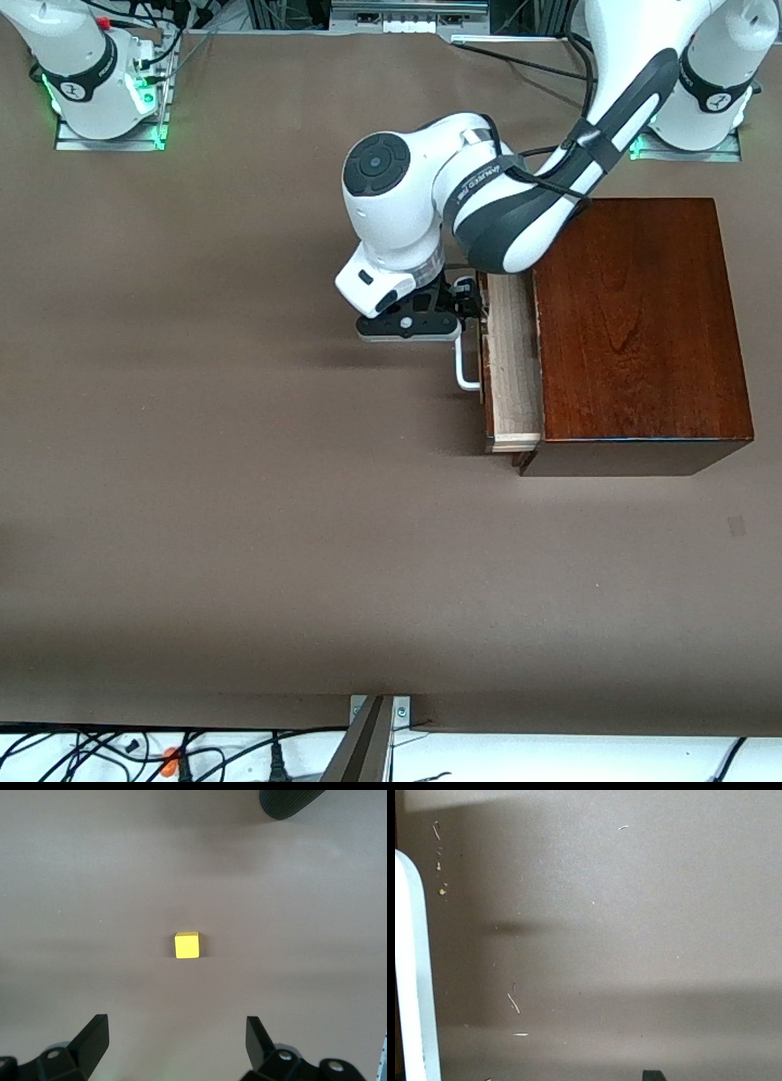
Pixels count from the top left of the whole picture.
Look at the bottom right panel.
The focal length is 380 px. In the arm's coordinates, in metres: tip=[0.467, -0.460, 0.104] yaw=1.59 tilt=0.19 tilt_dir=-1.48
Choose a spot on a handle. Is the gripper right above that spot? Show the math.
Handle: at (421, 1020)
Going straight down, the gripper lands at: (571, 1006)
Error right in the image ≈ -0.030 m
Error up in the image ≈ 0.038 m (measured in the arm's xy plane; from this camera angle, the point appears below the landing spot)
Image right, in the arm's axes = (cos(yaw), sin(yaw)) = (cos(1.59), sin(1.59)) = (-0.019, 1.000)
Image up, in the arm's axes = (-sin(yaw), cos(yaw)) = (-1.000, -0.019)
Move = error right * image right + error up * image up = -0.030 * (-0.019, 1.000) + 0.038 * (-1.000, -0.019) = (-0.037, -0.031) m
New position = tip + move = (0.467, -0.460) + (-0.037, -0.031) = (0.430, -0.491) m
Distance to move = sqrt((-0.037)^2 + (-0.031)^2) = 0.048 m
Lined up (within 0.02 m)? 0.048 >= 0.02, so no
